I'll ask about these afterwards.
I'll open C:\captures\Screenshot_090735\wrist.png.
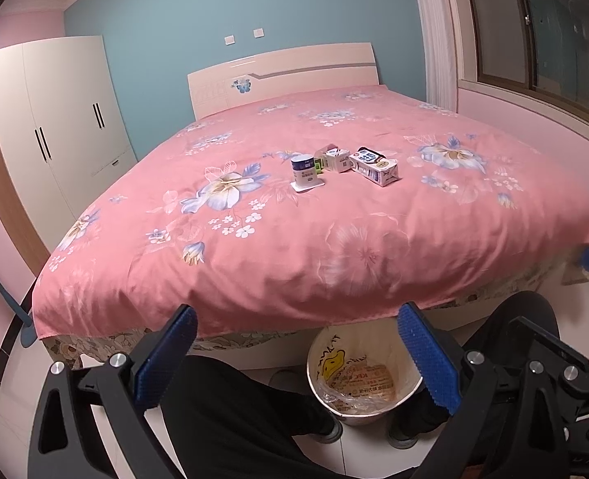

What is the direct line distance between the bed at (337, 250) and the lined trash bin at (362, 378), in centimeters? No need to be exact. 50cm
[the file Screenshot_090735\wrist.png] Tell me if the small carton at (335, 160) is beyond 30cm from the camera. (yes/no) yes
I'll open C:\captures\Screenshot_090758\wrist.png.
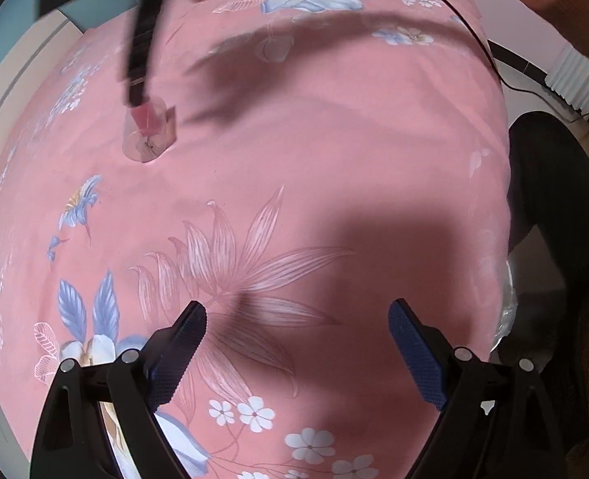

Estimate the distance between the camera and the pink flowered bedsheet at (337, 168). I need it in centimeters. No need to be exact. 16cm
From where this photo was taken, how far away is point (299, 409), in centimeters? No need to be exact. 12cm
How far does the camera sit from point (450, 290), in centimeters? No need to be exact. 13cm
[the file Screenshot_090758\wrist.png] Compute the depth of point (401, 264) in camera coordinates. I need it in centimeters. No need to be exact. 14cm
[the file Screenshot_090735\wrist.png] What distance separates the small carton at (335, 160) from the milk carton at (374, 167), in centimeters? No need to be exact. 10cm
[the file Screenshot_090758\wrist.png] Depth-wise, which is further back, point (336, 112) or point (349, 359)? point (336, 112)
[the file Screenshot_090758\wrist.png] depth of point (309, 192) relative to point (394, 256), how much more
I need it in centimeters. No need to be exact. 2cm
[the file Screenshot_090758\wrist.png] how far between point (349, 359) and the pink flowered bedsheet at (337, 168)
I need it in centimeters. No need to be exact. 12cm
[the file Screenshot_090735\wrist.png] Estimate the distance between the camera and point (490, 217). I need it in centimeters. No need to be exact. 36cm
